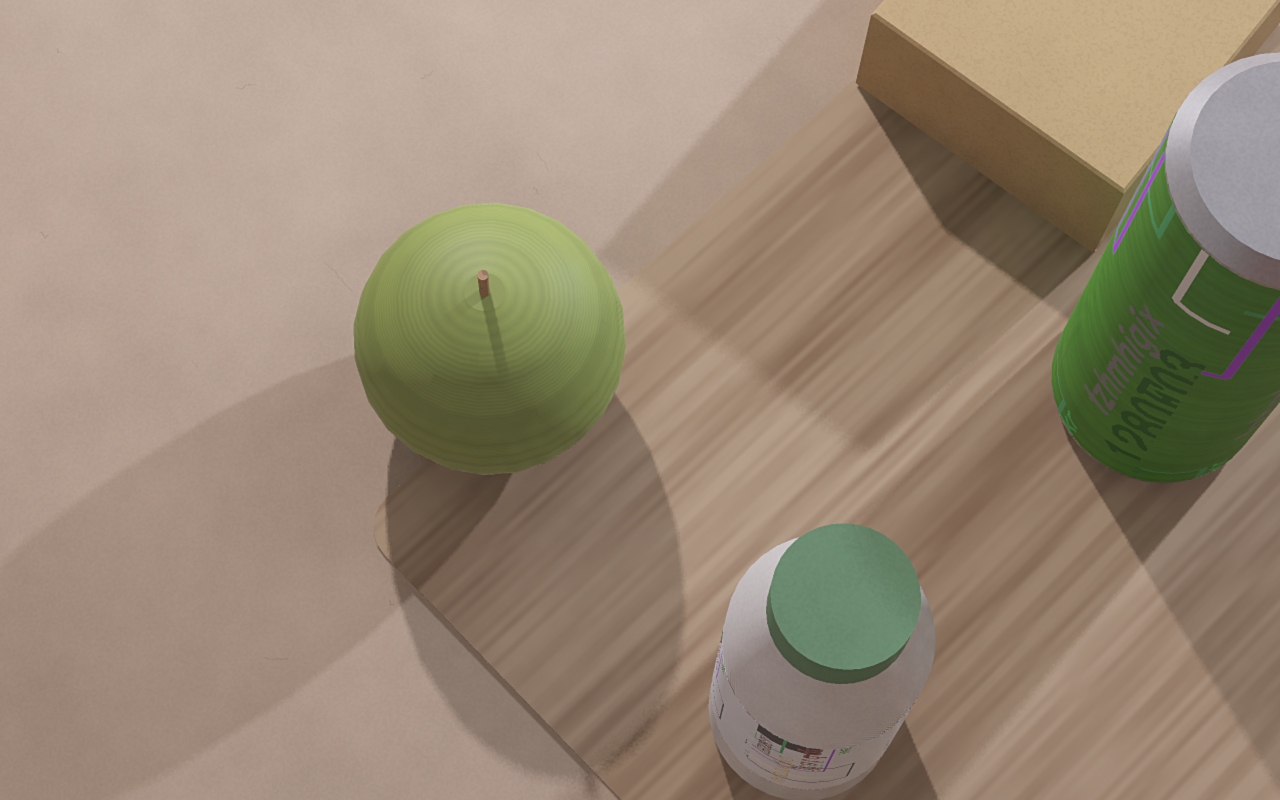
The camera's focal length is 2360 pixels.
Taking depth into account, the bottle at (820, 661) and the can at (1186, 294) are 0.110 meters apart.
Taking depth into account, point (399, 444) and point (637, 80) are 0.118 meters apart.
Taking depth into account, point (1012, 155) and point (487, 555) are 0.166 meters apart.
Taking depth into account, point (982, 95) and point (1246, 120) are 0.117 meters apart.
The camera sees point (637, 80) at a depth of 0.625 meters.
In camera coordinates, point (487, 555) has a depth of 0.580 meters.
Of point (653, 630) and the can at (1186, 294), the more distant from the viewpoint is point (653, 630).
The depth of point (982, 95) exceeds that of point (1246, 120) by 0.109 meters.
